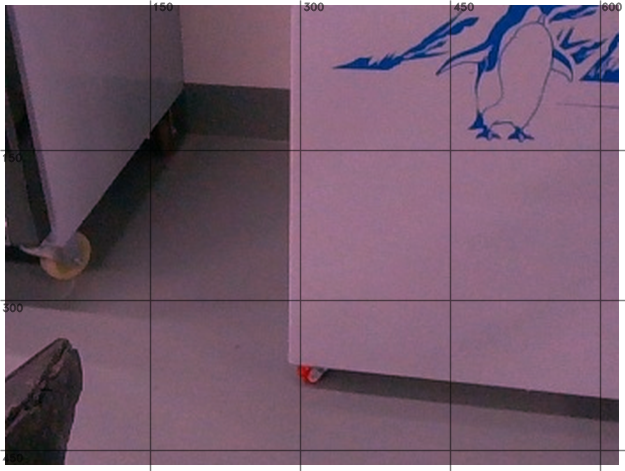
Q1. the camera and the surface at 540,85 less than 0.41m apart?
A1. No.

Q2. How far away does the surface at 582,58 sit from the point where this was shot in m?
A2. Around 0.501m.

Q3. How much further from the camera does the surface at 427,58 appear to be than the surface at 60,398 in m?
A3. Around 0.424m.

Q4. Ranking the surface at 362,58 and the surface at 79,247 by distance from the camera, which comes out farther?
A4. The surface at 79,247.

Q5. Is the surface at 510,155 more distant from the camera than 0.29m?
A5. Yes.

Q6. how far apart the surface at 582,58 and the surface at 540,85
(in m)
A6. Around 0.033m.

